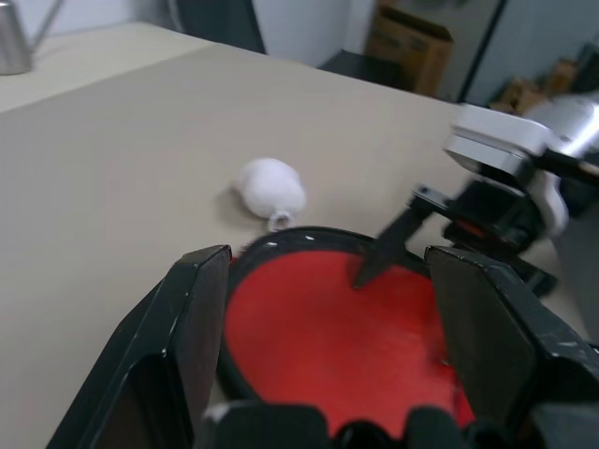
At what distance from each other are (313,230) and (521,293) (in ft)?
0.712

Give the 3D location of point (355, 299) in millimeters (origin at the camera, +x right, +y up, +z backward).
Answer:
(36, -49, -246)

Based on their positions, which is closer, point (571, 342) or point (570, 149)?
point (571, 342)

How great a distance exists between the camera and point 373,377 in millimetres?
205

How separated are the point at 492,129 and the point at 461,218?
0.202ft

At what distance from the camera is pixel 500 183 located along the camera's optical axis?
0.214m

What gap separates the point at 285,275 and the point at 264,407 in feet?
0.652

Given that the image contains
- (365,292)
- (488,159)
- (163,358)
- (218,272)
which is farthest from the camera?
(365,292)

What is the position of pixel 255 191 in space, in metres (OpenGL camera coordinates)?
(-0.038, 0.028, -0.301)

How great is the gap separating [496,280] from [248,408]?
5.3cm

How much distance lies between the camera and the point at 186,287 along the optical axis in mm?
70

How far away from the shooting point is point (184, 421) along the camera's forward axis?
6.4 cm

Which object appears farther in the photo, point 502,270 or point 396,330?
point 396,330

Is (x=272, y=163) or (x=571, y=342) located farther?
(x=272, y=163)

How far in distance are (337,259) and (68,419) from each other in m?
0.225

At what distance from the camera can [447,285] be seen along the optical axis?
3.65 inches

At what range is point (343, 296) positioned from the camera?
24.8 cm

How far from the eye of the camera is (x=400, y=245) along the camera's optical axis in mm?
262

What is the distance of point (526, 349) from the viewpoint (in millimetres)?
61

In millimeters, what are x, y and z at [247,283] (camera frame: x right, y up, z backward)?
(-35, -37, -239)

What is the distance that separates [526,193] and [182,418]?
207mm

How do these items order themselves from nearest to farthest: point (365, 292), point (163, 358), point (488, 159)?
point (163, 358) < point (488, 159) < point (365, 292)

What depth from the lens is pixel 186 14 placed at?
2.884 ft
